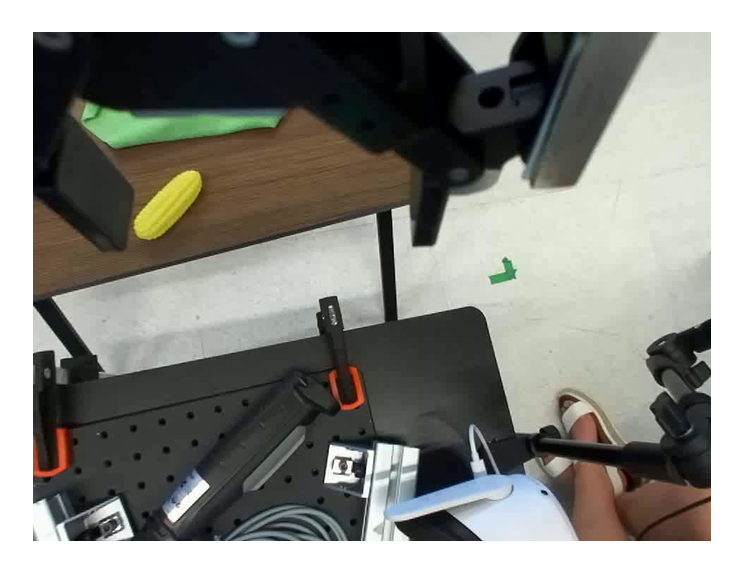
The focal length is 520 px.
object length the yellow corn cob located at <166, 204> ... 10 cm
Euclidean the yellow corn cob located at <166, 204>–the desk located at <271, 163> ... 13 cm
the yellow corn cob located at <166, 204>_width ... 4 cm
